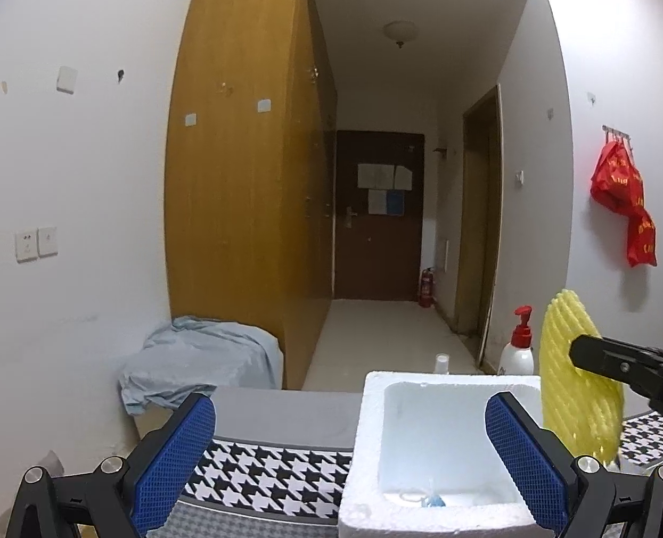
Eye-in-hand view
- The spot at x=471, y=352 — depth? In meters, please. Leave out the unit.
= 2.405
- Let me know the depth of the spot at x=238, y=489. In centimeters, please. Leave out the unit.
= 30.7
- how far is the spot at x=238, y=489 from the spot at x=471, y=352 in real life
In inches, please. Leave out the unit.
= 97.1
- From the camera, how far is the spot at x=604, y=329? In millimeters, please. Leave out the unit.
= 1188
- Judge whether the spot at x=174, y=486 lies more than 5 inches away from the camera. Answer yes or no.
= no
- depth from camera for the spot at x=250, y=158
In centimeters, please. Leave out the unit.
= 133.1
